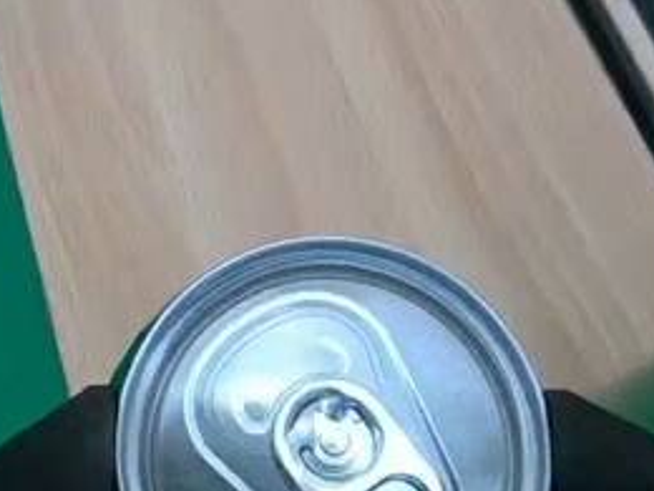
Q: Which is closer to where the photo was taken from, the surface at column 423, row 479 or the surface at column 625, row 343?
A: surface at column 423, row 479
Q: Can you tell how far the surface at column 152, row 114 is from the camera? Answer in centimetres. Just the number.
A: 24.6
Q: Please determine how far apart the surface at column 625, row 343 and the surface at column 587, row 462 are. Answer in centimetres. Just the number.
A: 15.9
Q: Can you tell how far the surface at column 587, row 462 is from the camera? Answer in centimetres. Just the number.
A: 9.0
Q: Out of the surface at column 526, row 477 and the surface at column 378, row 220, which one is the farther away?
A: surface at column 378, row 220
